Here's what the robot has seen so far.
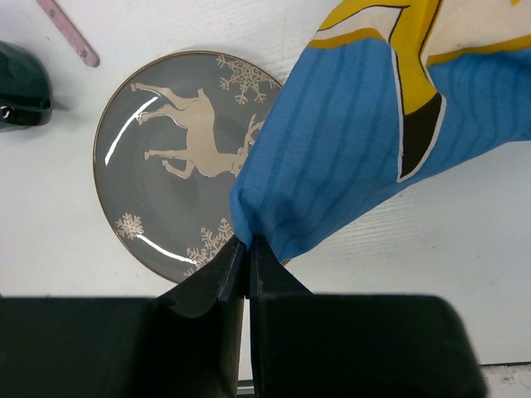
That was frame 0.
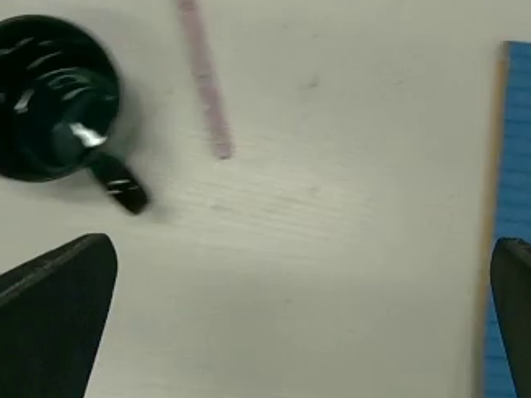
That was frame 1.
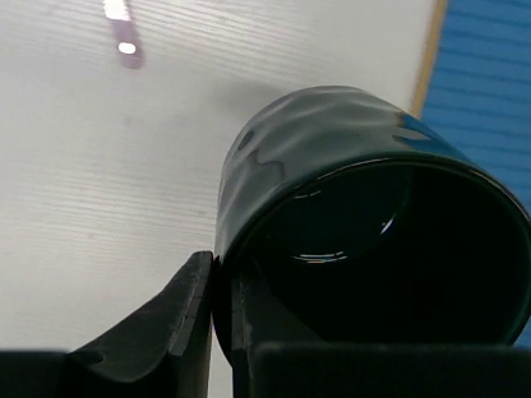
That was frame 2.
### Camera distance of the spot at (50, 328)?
13.3in

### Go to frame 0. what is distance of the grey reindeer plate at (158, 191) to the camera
12.3in

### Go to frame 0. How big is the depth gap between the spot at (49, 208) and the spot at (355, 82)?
8.0in

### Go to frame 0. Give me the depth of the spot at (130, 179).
12.2in

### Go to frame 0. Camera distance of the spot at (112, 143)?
11.8in

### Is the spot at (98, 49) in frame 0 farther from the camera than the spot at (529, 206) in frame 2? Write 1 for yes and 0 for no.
0

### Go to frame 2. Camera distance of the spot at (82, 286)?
13.1in

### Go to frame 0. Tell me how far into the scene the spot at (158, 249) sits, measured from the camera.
12.6in

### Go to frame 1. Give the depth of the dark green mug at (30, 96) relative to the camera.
15.3in

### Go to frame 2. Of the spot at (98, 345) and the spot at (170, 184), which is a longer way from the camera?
The spot at (170, 184)

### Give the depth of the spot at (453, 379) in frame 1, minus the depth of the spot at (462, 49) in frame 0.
9.9in

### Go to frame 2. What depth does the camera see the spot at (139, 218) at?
12.8in

